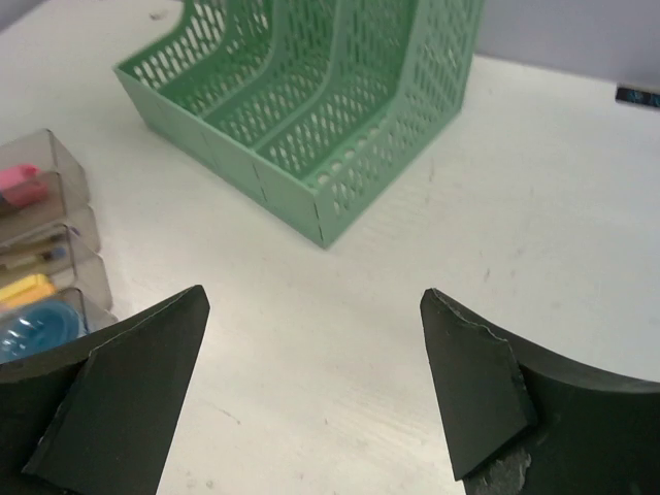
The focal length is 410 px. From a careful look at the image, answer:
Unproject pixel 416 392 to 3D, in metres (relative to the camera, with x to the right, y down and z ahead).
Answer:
(0.070, 0.114, 0.330)

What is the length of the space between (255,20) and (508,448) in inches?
25.39

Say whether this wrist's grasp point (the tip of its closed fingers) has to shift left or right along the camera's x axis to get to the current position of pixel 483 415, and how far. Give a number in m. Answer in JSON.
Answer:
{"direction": "right", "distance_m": 0.041}

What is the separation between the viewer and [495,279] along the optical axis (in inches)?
14.78

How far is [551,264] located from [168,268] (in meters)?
0.379

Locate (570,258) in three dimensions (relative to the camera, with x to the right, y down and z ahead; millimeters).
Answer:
(227, 4, 379)

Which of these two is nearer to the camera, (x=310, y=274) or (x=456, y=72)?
(x=310, y=274)

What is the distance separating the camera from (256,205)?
452 millimetres

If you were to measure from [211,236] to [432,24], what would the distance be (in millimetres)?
293

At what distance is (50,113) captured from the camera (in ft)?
1.909

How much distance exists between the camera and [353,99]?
0.454 m

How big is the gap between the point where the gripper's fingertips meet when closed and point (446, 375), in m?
0.054

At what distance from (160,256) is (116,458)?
1.208 ft

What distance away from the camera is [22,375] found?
2.72 inches

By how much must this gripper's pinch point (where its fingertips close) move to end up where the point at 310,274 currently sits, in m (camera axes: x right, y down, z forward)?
(-0.013, 0.004, 0.249)

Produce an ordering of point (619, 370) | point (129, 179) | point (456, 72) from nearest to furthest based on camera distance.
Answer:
point (619, 370), point (456, 72), point (129, 179)

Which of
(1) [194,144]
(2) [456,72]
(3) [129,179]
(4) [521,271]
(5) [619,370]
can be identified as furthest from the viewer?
(3) [129,179]

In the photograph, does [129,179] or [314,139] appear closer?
[314,139]

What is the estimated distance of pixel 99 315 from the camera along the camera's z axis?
358 millimetres

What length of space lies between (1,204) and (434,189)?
48.3cm

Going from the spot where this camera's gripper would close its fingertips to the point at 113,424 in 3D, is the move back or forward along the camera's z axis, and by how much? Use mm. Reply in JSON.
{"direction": "back", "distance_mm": 63}

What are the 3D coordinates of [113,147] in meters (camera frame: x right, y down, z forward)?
(-0.286, -0.139, 0.528)

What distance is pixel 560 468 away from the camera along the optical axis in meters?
0.065

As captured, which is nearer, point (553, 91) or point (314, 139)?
point (314, 139)

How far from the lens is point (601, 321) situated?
0.345 metres

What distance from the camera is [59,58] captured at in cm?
65.9

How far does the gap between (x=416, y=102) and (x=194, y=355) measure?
1.106ft
